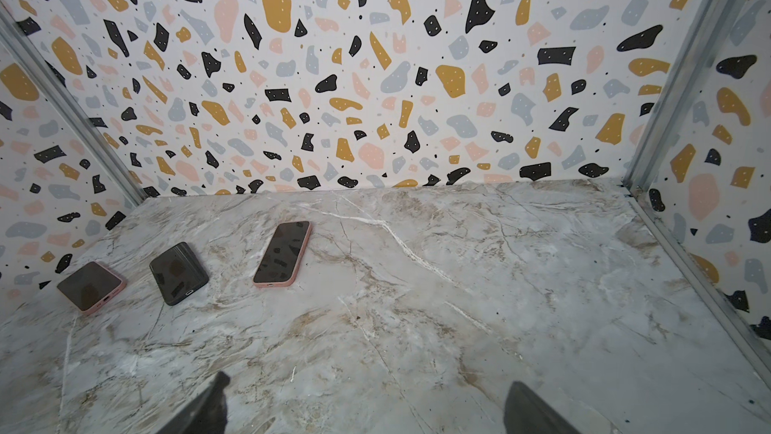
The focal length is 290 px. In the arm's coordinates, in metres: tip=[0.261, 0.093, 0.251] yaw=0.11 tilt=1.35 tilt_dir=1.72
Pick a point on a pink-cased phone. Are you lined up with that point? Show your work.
Pink-cased phone: pixel (275, 273)
Spot straight below the gripper: below the picture
Gap right in the picture ≈ -0.194 m
Gap up in the picture ≈ 0.295 m
Picture right, in the arm's axes = (cos(yaw), sin(yaw)) = (cos(0.11), sin(0.11)) = (0.994, 0.110)
Picture up, in the arm's axes = (-sin(yaw), cos(yaw)) = (-0.110, 0.994)
Move = gap right × picture right + gap up × picture up = -0.194 × (0.994, 0.110) + 0.295 × (-0.110, 0.994) = (-0.225, 0.272) m
Goal = tip + move = (0.261, 0.093) + (-0.225, 0.272) = (0.036, 0.365) m
Length of the move = √((-0.225)² + 0.272²) = 0.353 m
Lined up (within 0.02 m)? 0.353 ≥ 0.02, so no
